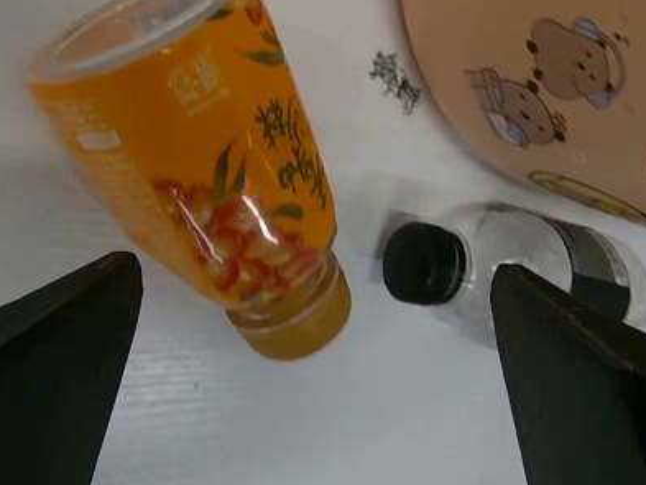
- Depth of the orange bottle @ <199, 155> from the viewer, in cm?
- Around 15.0 cm.
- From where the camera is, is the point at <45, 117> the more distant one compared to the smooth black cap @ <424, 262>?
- No.
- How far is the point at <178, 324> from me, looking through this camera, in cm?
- Around 22.5 cm.
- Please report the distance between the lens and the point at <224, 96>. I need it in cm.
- Around 14.7 cm.
